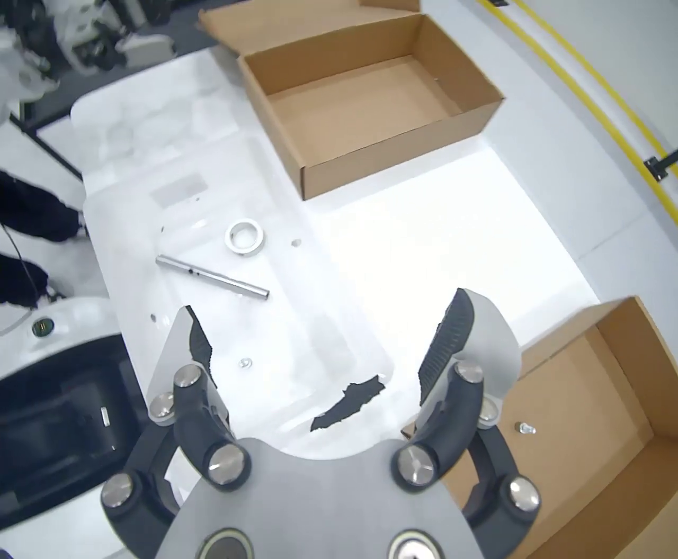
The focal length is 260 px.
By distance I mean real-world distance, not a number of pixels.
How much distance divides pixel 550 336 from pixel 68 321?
87.2 centimetres

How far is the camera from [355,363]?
0.304 m

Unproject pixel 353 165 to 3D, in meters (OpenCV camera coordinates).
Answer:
(0.027, -0.149, 0.339)

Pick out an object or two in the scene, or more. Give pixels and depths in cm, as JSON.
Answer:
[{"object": "torn black scrap", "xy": [348, 403], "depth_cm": 21.4}]

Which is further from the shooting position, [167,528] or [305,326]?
[305,326]

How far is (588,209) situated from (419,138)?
3.813 feet

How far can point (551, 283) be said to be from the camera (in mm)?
350

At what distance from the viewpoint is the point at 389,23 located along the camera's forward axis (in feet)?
1.241

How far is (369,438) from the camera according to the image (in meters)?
0.283

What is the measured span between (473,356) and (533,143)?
144.7 cm

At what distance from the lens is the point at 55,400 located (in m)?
0.536

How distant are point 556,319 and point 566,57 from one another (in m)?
1.663

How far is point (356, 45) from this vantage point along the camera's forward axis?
1.287 ft

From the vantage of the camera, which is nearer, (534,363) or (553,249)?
(534,363)

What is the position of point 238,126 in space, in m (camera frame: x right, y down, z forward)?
(-0.149, -0.239, 0.393)

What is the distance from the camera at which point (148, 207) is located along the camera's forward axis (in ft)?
1.122

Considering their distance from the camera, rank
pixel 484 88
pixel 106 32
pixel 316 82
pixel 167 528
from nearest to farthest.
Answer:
pixel 167 528 < pixel 106 32 < pixel 484 88 < pixel 316 82

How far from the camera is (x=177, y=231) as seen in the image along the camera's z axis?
1.104 ft
